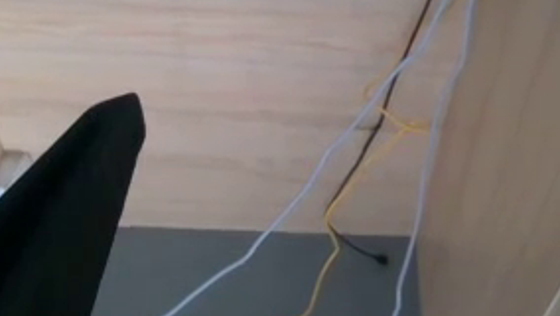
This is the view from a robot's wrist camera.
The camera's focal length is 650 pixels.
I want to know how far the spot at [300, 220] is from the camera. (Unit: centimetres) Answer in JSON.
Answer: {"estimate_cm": 128.6}
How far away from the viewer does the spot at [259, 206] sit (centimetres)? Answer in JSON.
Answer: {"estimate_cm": 126.8}
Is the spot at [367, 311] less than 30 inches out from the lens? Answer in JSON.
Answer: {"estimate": false}
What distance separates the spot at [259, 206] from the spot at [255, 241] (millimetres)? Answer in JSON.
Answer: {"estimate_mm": 78}
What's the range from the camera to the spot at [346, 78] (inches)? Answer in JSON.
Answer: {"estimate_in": 39.9}
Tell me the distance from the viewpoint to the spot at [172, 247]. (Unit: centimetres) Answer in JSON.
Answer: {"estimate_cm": 130.8}
